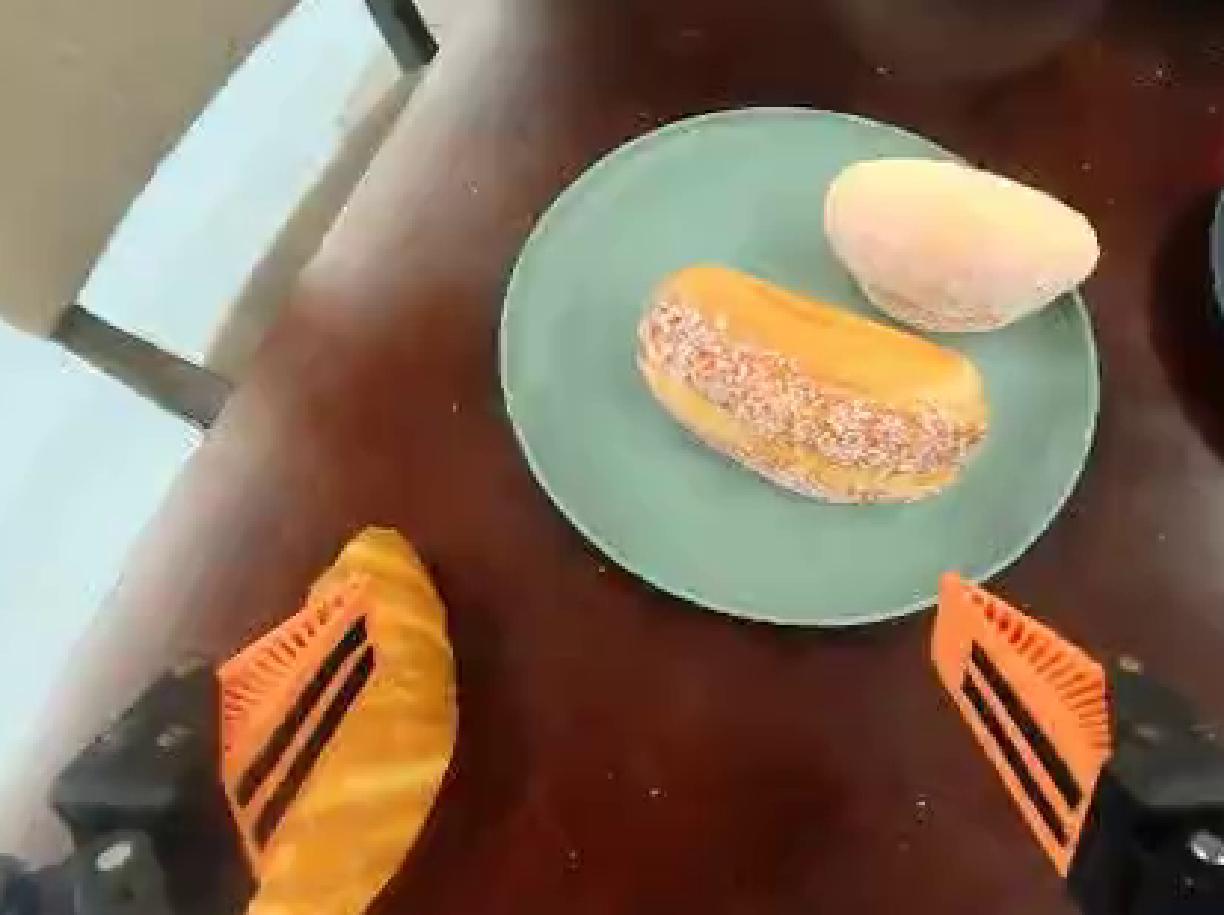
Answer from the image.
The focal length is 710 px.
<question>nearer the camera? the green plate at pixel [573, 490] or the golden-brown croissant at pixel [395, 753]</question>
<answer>The golden-brown croissant</answer>
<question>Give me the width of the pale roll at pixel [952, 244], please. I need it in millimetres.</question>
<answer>About 68 mm</answer>
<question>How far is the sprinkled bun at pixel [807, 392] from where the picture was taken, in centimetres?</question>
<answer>About 25.0 cm</answer>
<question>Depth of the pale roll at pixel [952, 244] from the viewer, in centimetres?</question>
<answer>About 28.7 cm</answer>
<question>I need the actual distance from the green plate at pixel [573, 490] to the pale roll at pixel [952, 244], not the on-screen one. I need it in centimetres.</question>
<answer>About 18.4 cm</answer>
